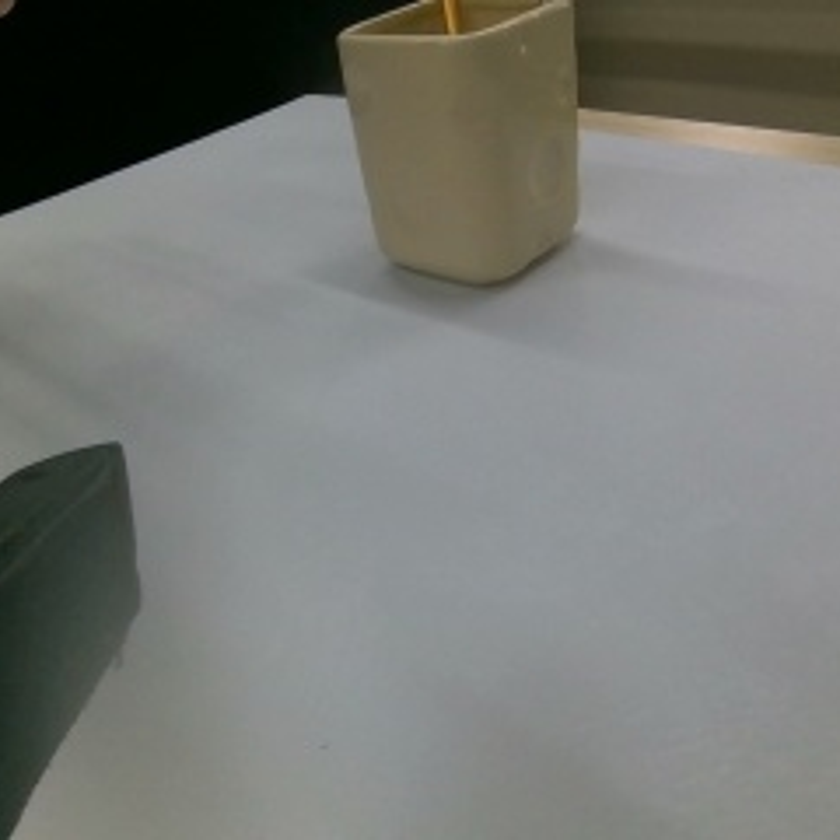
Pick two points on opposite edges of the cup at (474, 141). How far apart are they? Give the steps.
True size ≈ 9.7 cm
Edges: (358, 141), (575, 141)
Size in pixels = 575 − 358 = 217 px
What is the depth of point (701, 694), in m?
0.18
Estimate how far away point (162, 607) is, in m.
0.23
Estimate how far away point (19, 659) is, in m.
0.07
